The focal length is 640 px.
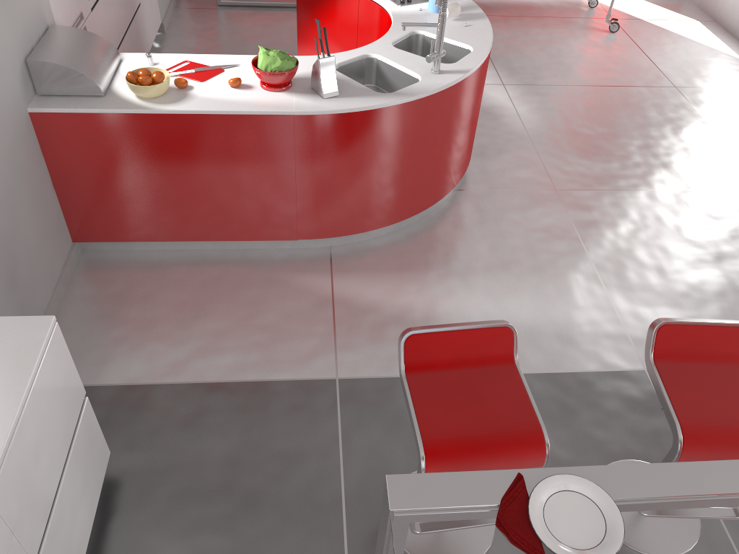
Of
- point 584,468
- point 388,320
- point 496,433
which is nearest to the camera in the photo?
point 584,468

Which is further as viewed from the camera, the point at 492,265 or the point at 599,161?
the point at 599,161

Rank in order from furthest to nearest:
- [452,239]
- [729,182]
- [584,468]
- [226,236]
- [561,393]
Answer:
[729,182] → [452,239] → [226,236] → [561,393] → [584,468]

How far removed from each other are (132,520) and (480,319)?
1855mm

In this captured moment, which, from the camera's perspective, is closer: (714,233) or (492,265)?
(492,265)

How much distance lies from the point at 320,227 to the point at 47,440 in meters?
1.89

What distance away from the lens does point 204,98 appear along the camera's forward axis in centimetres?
306

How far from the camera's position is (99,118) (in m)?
2.96

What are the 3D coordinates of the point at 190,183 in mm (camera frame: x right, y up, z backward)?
(-908, 473, -3240)

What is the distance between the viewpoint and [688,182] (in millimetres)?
4358

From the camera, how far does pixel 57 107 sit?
292 centimetres

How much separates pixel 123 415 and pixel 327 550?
107 centimetres

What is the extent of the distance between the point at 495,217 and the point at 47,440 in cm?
281

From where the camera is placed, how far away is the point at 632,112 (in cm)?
506

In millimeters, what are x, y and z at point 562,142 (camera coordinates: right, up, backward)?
(1406, 980, -4660)

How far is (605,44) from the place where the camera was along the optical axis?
6035 mm

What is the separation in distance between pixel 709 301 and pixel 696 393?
5.40 feet

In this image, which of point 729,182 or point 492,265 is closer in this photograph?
point 492,265

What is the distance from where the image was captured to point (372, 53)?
3.53m

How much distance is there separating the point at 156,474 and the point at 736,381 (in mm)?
2169

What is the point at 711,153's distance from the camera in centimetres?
466

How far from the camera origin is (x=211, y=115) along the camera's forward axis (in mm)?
2993

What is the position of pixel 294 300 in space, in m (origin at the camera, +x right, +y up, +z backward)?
(-0.39, -0.12, -3.33)
